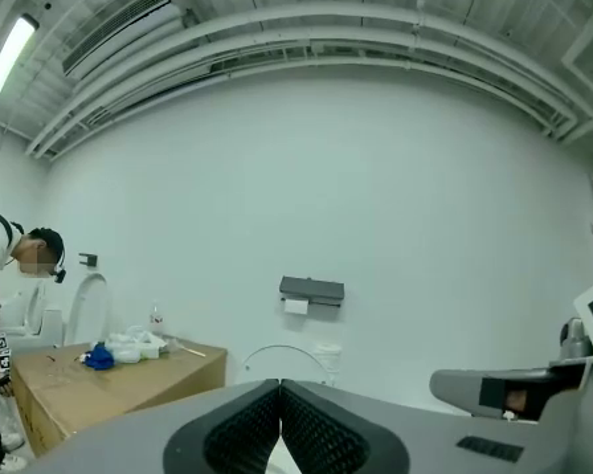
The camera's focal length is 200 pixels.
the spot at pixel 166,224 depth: 112.8 cm.
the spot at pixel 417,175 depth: 100.5 cm.
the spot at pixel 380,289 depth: 89.1 cm.
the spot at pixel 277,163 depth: 111.0 cm.
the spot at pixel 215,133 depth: 124.2 cm.
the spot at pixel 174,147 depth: 128.1 cm.
